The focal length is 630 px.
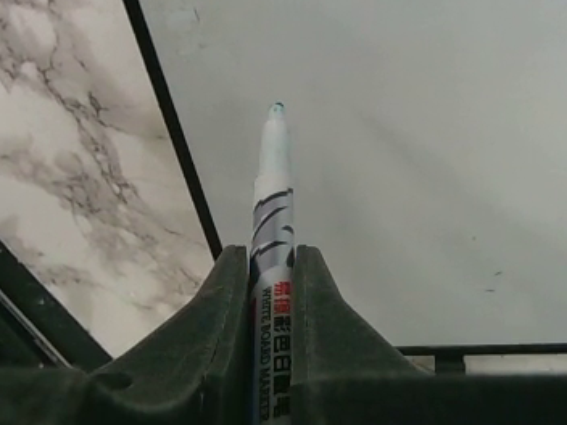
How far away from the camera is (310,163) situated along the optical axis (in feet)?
0.800

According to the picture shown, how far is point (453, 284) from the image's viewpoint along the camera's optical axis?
26.4 centimetres

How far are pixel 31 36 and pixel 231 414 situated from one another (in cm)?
35.9

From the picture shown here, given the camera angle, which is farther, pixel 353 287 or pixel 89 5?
pixel 89 5

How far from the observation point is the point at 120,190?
1.195ft

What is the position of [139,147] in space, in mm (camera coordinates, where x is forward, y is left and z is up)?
(363, 82, 38)

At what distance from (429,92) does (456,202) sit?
4.7 centimetres

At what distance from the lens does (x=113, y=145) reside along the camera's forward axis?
368 millimetres

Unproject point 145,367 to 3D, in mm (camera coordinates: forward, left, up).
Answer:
(83, 18, -20)

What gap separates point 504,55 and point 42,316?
11.90 inches

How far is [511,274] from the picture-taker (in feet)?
0.837

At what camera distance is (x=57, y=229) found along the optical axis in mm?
374

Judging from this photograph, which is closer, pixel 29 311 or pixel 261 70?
pixel 261 70

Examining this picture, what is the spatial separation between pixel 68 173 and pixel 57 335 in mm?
96

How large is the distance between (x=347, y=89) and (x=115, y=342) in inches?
8.37

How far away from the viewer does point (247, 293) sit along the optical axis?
11.9 cm

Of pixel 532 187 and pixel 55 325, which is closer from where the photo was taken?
pixel 532 187

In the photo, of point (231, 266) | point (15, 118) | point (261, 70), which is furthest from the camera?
point (15, 118)

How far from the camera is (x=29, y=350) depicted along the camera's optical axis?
0.380 meters

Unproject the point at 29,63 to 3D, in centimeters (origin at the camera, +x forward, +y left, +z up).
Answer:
(38.8, 15.6, 9.2)

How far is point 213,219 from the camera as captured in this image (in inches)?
10.57

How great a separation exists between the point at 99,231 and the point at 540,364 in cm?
24.4

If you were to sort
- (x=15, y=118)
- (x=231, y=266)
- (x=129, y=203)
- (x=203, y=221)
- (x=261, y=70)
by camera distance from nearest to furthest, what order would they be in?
(x=231, y=266) < (x=261, y=70) < (x=203, y=221) < (x=129, y=203) < (x=15, y=118)
